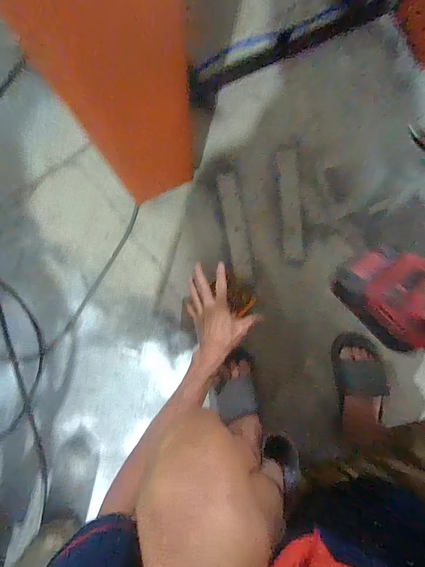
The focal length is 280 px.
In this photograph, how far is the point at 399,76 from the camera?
68.2 centimetres

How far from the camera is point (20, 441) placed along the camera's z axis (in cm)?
60.0

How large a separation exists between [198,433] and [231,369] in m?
0.378

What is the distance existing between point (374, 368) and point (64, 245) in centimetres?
72.3

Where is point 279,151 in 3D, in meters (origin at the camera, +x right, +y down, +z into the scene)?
(0.155, -0.305, 0.638)

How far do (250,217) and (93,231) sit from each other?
35.3cm

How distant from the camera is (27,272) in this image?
0.609 metres

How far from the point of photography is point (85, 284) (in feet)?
1.994

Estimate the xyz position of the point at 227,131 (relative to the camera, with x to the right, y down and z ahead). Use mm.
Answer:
(35, -346, 627)

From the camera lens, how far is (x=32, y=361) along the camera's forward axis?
0.603 metres

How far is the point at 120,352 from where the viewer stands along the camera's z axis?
23.87 inches

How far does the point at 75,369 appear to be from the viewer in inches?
23.83

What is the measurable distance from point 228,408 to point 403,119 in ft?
2.779

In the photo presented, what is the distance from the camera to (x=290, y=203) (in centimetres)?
63.1

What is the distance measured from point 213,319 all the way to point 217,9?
0.702 meters

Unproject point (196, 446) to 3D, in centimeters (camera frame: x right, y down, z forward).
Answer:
(-1.2, 12.4, 21.0)

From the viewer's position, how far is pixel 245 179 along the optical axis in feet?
2.071

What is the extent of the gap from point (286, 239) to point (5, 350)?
67.0 centimetres
